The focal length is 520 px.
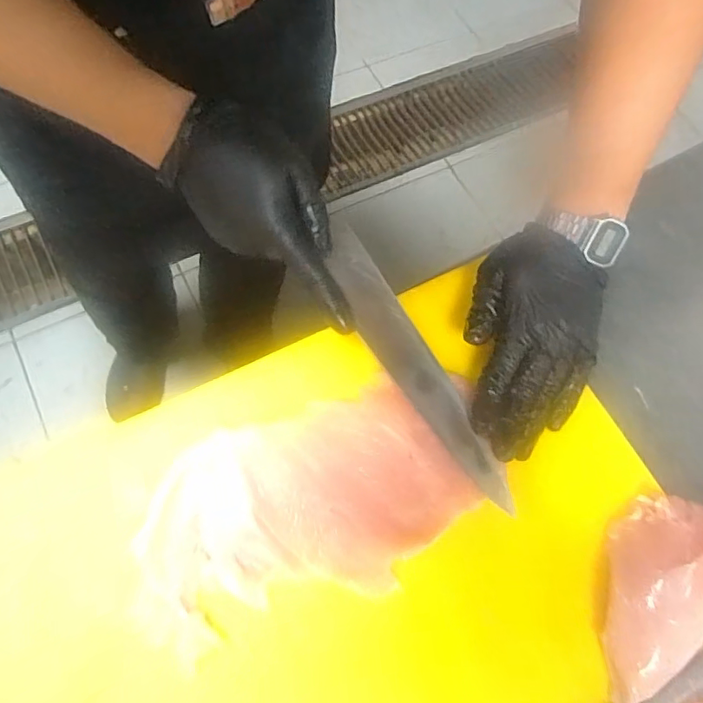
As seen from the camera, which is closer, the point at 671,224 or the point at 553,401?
the point at 553,401

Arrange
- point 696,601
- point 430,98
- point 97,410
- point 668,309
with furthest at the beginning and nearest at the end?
point 430,98 → point 97,410 → point 668,309 → point 696,601

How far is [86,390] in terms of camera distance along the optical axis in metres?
1.198

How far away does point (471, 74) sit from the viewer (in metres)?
1.565

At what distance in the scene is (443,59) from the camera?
1.752m

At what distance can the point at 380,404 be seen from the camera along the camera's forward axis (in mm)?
357

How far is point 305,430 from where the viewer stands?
343mm

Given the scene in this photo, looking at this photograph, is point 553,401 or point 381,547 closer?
point 381,547

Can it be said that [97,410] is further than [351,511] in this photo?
Yes

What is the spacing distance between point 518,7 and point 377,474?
2.088 meters

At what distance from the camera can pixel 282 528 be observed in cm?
32.2

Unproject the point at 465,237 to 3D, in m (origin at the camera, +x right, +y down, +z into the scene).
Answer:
(0.321, -0.321, 1.461)

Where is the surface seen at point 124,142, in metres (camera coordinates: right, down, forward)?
(-0.151, -0.139, 0.347)

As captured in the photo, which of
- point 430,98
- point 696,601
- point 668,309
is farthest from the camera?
point 430,98

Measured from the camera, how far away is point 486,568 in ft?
1.153

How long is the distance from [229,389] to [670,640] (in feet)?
3.706

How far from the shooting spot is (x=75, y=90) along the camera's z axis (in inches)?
12.84

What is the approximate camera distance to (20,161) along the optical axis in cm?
63.0

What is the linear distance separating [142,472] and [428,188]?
107.0 cm

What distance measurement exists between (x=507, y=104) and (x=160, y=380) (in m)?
1.259

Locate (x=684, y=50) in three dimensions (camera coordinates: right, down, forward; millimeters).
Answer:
(201, -182, 315)

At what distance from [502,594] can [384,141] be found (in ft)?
4.687

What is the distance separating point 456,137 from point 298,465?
4.760ft
